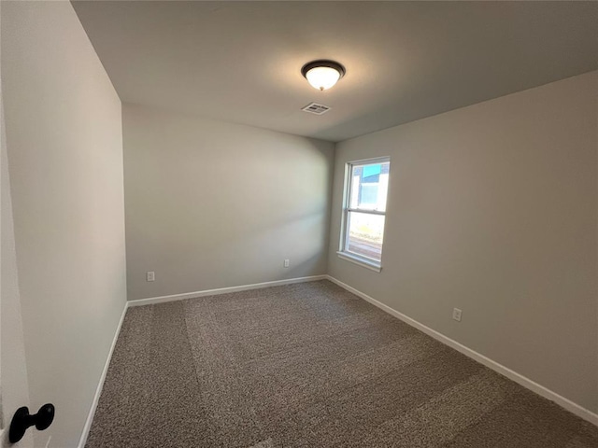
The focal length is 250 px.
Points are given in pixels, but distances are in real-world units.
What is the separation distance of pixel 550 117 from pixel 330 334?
8.41ft

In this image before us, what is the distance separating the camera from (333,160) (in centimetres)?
411

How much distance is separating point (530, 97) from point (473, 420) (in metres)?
2.37

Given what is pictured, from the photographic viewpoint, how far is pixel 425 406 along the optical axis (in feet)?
5.65

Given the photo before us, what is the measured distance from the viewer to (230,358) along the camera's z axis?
6.99 feet

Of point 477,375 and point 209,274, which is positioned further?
point 209,274

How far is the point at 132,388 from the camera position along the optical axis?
1763 mm

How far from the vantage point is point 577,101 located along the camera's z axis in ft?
5.57

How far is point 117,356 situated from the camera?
2.09 meters

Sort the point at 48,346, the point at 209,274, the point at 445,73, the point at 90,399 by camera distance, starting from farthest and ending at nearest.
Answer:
the point at 209,274
the point at 445,73
the point at 90,399
the point at 48,346

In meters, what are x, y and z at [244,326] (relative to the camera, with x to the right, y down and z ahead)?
(-0.58, 1.09, 2.66)

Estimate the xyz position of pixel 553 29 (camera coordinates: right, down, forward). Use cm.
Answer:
(133, -102, 130)

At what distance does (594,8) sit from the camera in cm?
116

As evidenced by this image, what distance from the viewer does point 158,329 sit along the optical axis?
2520mm

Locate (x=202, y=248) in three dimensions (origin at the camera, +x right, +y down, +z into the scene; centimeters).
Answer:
(-127, 33, 328)

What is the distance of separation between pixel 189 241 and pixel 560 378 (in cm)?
367

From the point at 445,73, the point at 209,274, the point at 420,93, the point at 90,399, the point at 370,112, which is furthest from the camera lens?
the point at 209,274

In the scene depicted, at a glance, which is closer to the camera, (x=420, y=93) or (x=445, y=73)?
(x=445, y=73)

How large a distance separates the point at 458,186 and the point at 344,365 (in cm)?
197

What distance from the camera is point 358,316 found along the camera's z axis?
2.98 meters

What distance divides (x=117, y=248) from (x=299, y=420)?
218 cm

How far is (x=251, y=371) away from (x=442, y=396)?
1.44 meters

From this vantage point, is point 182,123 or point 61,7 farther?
point 182,123
